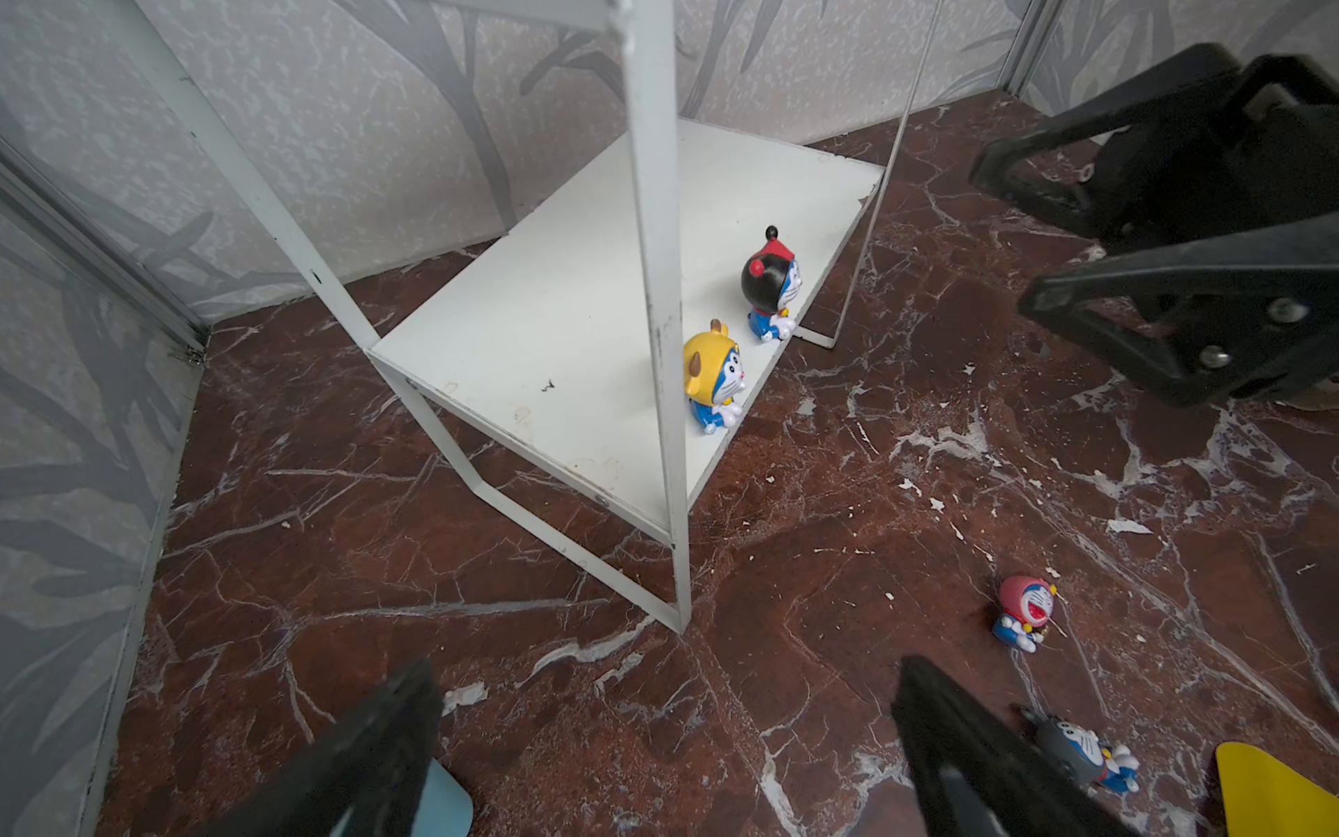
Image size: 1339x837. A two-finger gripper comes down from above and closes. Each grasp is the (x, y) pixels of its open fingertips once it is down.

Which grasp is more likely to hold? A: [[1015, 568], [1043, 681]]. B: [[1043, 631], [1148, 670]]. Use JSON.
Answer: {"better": "A", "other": "finger_hits_object"}

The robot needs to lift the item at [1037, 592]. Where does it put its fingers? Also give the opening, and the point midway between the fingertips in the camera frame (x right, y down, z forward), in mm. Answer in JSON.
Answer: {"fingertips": [[976, 600], [1062, 639]], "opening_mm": 52, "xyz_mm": [233, 126, 312]}

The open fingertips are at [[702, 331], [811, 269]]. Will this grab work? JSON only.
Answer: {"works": true}

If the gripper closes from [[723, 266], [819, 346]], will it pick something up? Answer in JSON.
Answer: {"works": true}

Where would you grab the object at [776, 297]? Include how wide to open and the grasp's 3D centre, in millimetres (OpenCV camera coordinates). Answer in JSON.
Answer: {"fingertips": [[719, 299], [817, 310]], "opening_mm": 49, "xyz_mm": [51, -53, 241]}

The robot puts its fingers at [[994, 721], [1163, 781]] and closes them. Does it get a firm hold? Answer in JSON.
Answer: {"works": true}

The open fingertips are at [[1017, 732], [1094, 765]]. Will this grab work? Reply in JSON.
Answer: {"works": false, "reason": "finger_hits_object"}

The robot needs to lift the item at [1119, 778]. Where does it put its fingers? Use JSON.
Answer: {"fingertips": [[1068, 801], [1071, 715]]}

